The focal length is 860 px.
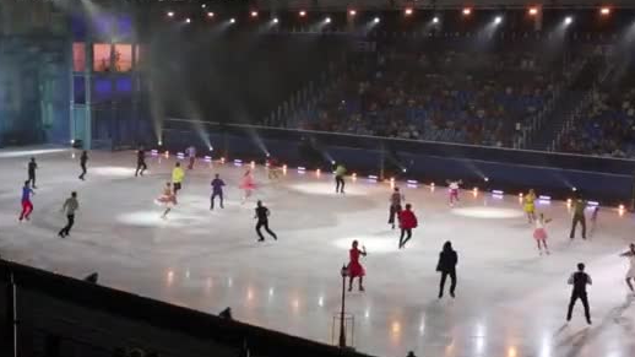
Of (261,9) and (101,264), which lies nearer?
(101,264)

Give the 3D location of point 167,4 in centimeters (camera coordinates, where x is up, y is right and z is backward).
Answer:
(918, -791, -4536)

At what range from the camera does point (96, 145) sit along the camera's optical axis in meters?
43.5

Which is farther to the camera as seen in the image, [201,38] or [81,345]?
[201,38]

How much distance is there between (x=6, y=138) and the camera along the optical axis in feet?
145

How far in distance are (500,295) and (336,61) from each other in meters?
30.8

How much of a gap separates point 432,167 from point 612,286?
639 inches

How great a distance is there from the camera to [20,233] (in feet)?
72.7

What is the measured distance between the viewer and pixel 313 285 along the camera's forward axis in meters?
17.6

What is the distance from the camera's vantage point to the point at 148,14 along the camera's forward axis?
44866mm

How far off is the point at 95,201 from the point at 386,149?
42.3ft

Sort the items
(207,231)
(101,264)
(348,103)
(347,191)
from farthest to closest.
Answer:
(348,103)
(347,191)
(207,231)
(101,264)

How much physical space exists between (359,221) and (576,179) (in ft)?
31.2

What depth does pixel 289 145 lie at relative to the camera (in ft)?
126

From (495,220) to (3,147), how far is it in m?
27.7

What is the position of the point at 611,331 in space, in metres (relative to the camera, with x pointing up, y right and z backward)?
(-2.67, 5.12, -14.87)

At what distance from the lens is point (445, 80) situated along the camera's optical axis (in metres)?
43.4

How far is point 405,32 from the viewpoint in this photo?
144 ft

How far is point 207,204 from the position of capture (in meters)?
27.5

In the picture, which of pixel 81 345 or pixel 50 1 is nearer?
pixel 81 345

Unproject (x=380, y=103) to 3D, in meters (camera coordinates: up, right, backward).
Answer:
(3.83, 3.24, -43.92)

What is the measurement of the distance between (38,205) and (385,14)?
74.6ft

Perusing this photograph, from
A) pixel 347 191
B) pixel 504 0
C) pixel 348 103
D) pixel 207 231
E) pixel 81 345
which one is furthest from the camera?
pixel 348 103
